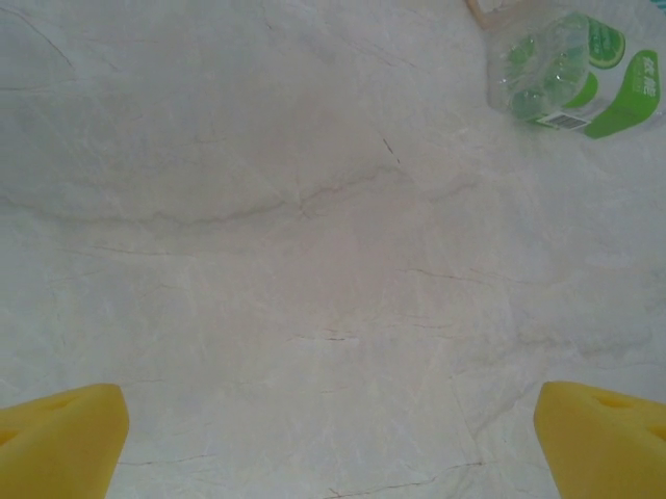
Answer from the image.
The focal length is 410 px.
left/right + up/down from the tool axis to the green label at column 631, row 102
A rough figure will do.
right 0.19 metres, up 0.04 metres
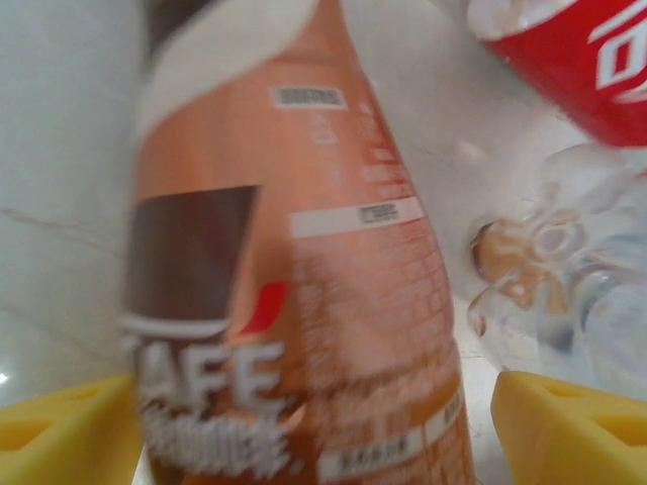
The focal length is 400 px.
left/right + up/down from the tool axis to the red label at column 576, row 61
A rough figure will do.
right 0.05 metres, up 0.07 metres
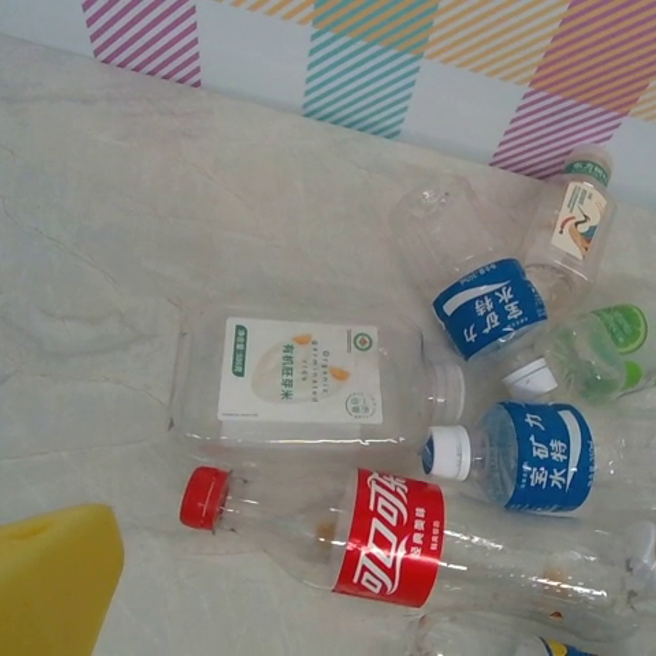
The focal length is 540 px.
left/right + up/down from the tool axis to the cola bottle
A rough figure will do.
right 0.00 metres, down 0.13 metres
